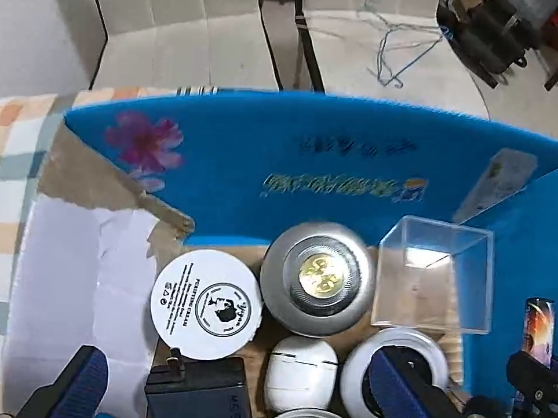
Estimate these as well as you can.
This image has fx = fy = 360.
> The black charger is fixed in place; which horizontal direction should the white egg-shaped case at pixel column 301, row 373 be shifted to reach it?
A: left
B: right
A: left
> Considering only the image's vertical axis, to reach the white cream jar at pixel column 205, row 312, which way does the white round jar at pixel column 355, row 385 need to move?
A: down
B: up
B: up
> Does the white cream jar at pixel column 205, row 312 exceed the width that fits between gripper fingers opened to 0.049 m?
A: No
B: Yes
B: Yes
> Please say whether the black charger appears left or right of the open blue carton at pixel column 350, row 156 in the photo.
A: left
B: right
A: left
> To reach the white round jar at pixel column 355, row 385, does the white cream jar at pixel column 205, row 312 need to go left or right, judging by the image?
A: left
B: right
B: right
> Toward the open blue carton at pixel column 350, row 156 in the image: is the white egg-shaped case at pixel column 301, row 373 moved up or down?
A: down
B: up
B: up
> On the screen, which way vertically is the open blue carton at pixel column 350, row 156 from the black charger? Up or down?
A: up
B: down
A: up
